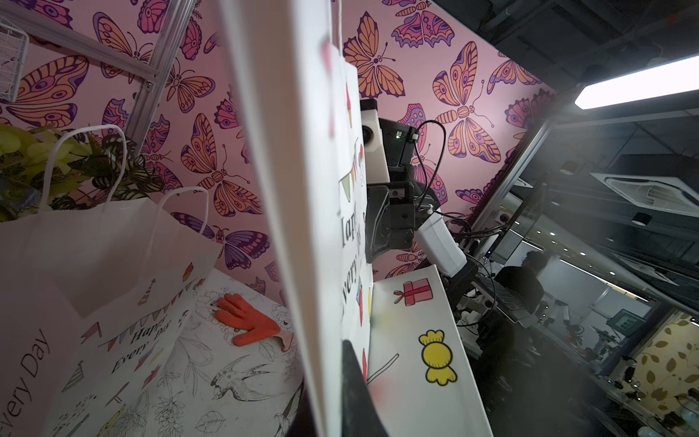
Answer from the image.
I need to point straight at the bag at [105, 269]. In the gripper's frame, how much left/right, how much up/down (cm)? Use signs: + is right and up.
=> (-33.7, -13.9)
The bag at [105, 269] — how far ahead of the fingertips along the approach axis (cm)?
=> 22.1
